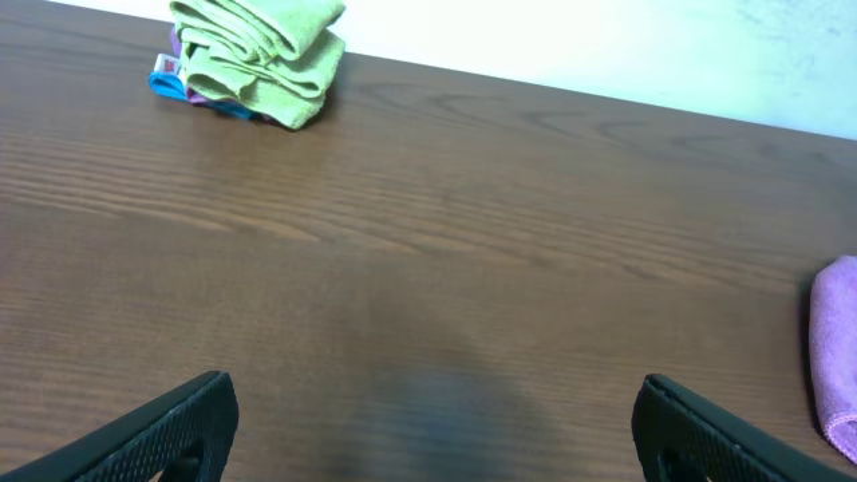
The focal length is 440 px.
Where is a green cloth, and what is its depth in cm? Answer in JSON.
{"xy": [263, 51], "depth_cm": 36.2}
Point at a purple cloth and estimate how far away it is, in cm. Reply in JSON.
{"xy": [834, 287], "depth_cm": 35.4}
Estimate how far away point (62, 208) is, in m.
0.295
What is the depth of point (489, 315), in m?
0.295
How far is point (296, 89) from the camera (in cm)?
39.1
